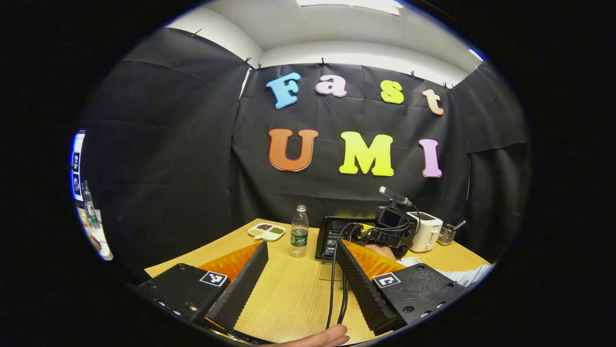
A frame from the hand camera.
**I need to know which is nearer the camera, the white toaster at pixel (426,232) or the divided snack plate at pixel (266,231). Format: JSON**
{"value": "white toaster"}

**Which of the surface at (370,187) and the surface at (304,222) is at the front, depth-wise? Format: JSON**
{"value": "surface at (304,222)"}

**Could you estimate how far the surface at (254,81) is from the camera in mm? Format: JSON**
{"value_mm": 953}

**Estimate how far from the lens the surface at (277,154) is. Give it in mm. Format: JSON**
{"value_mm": 915}

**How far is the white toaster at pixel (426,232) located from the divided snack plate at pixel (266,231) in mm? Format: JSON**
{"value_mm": 657}

